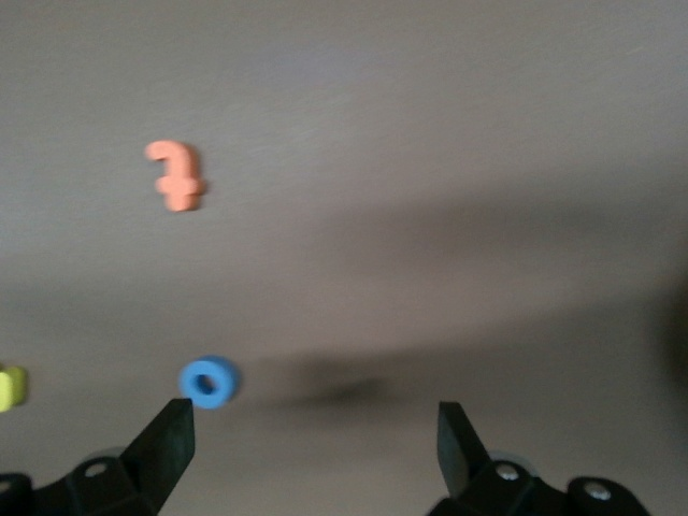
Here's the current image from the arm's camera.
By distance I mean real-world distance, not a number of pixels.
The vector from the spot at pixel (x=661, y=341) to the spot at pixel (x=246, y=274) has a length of 183 millimeters.
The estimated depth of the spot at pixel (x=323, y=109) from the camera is 175 millimeters.
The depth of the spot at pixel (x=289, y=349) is 197 millimeters.
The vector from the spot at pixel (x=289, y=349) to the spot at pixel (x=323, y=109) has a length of 110 millimeters.
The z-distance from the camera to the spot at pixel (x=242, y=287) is 195 millimeters.
